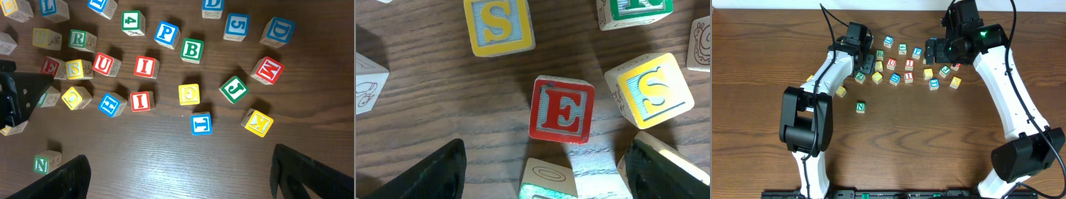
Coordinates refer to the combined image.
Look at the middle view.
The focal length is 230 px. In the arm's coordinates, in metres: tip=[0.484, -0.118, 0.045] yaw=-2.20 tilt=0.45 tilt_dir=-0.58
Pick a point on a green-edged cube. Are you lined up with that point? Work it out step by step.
Green-edged cube: pixel (547, 181)
Where the gripper would land: (543, 138)
Error right in the image ≈ 0.002 m
Error up in the image ≈ -0.025 m
Image right, in the arm's axes = (cos(yaw), sin(yaw)) = (cos(-2.20), sin(-2.20)) = (-0.589, -0.808)
Image up, in the arm's axes = (-sin(yaw), cos(yaw)) = (0.808, -0.589)
Move = error right · image right + error up · image up = 0.002 · (-0.589, -0.808) + (-0.025) · (0.808, -0.589) = (-0.021, 0.013) m
Target = tip + move = (0.484, -0.118) + (-0.021, 0.013) = (0.463, -0.105) m
Length of the move = √((-0.021)² + 0.013²) = 0.025 m
Lined up (within 0.02 m)? 0.025 ≥ 0.02, so no
